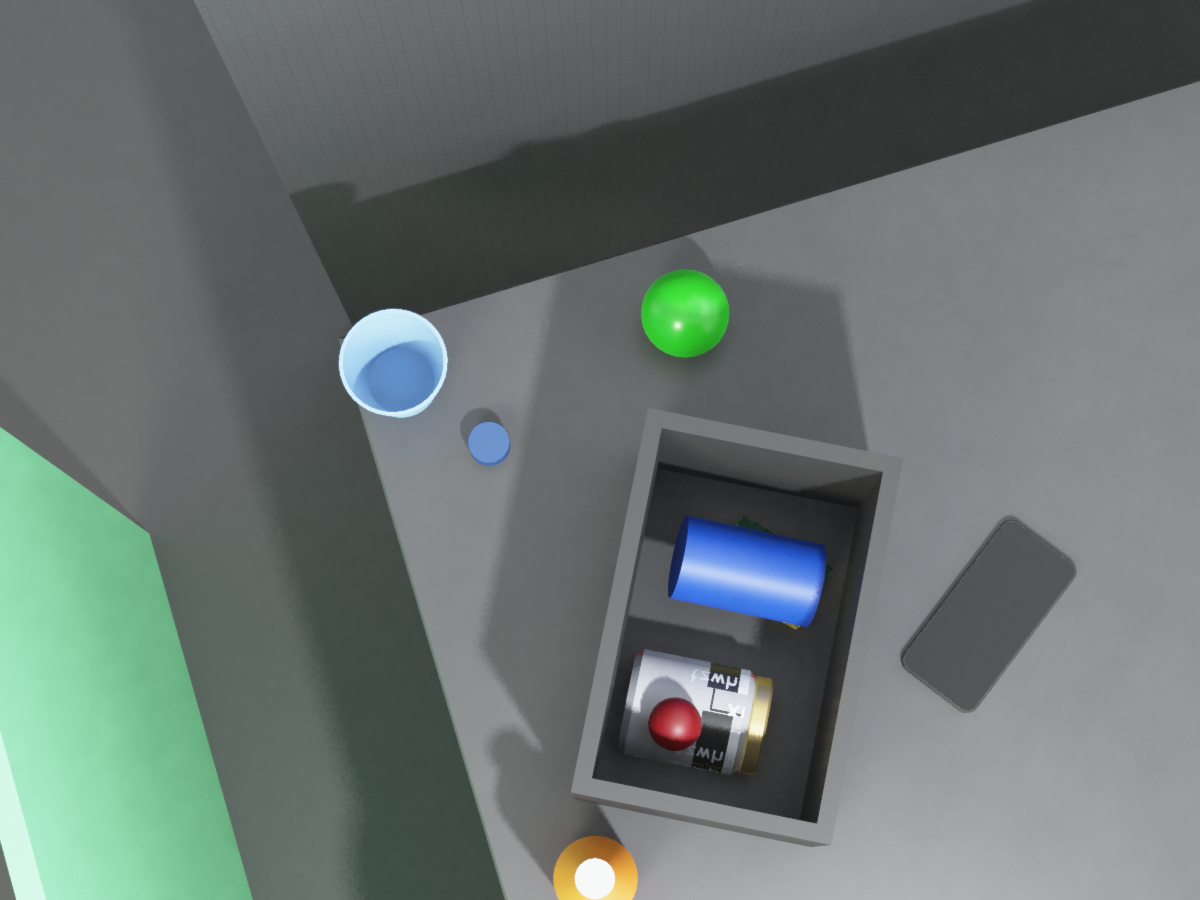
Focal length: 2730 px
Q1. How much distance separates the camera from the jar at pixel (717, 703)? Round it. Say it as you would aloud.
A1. seven feet

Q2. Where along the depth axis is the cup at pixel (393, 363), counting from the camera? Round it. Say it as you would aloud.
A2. eight feet

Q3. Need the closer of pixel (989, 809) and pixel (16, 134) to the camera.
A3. pixel (989, 809)

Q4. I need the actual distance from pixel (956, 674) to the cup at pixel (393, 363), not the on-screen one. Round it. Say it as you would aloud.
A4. two feet

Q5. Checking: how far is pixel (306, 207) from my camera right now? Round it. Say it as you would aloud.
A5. eight feet

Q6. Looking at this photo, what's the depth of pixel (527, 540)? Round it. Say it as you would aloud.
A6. eight feet

